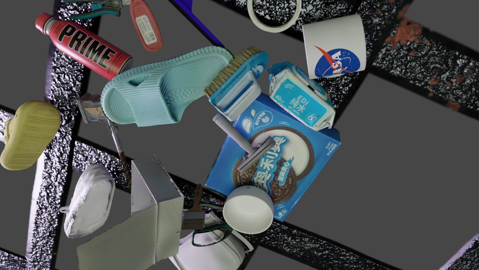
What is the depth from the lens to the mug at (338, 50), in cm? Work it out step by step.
Opposite edges: (305, 51), (365, 42)
True span across the view ≈ 10.4 cm
Span in pixels = √((365 - 305)² + (51 - 42)²) = 61 px
Focal length ≈ 340 px
Depth = focal length × true span / span in pixels = 340 × 10.4 / 61 = 58.0 cm
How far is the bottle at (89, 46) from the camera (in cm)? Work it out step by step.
Opposite edges: (37, 17), (126, 70)
True span across the view ≈ 19.7 cm
Span in pixels = √((126 - 37)² + (70 - 17)²) = 104 px
Depth = focal length × true span / span in pixels = 340 × 19.7 / 104 = 64.4 cm
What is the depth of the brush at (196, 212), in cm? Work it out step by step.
Opposite edges: (198, 183), (194, 229)
True span across the view ≈ 10.0 cm
Span in pixels = √((198 - 194)² + (229 - 183)²) = 46 px
Depth = focal length × true span / span in pixels = 340 × 10.0 / 46 = 73.9 cm
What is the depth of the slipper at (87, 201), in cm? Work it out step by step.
Opposite edges: (109, 172), (68, 238)
True span across the view ≈ 18.9 cm
Span in pixels = √((109 - 68)² + (238 - 172)²) = 78 px
Depth = focal length × true span / span in pixels = 340 × 18.9 / 78 = 82.4 cm
